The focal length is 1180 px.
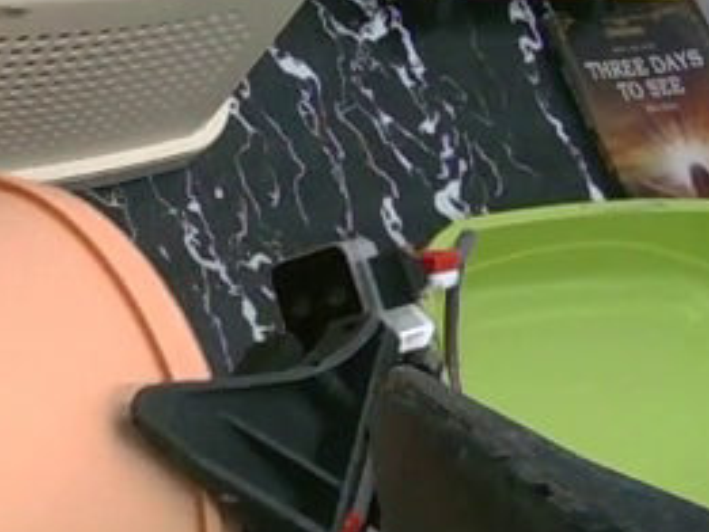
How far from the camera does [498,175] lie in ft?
2.808

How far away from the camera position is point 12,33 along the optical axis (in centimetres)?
49.1

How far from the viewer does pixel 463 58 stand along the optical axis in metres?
0.883

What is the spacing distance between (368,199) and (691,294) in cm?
24.5

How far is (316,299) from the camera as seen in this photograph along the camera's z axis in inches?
19.94

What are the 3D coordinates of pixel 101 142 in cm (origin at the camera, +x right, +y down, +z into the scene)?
(-13.9, -6.9, 64.2)

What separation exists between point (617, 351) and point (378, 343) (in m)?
0.423

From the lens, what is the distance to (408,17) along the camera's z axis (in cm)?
87.2

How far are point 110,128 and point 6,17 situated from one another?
15.3cm

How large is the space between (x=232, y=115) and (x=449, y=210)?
161 mm

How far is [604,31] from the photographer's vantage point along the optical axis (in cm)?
95.9

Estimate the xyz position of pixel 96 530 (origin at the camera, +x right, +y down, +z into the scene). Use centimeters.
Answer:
(-7.7, 8.1, 35.1)

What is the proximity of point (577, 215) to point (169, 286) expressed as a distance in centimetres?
25.1

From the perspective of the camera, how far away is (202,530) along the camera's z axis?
15.24 inches

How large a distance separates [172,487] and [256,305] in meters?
0.331

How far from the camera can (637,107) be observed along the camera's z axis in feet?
3.097

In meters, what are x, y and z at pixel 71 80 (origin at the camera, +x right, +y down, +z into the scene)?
(-0.134, -0.090, 0.553)

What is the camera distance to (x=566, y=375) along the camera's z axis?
2.659 feet
